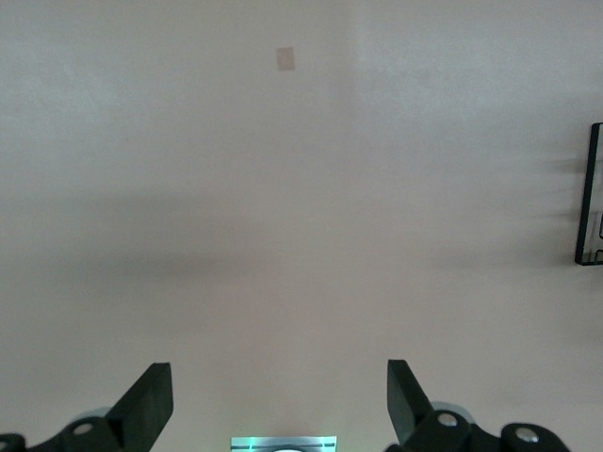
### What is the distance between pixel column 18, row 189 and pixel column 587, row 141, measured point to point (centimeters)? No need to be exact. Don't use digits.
eighty-five centimetres

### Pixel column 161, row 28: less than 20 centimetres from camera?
no

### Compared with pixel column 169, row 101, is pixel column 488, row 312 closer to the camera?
no

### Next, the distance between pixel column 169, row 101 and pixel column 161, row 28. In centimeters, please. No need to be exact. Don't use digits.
nine centimetres

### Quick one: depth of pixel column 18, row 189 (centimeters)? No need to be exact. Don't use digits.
fifty-three centimetres

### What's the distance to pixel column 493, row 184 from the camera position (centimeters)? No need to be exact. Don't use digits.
fifty-six centimetres

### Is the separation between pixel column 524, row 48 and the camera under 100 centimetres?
yes

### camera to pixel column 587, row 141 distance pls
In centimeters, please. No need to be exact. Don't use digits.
fifty-five centimetres

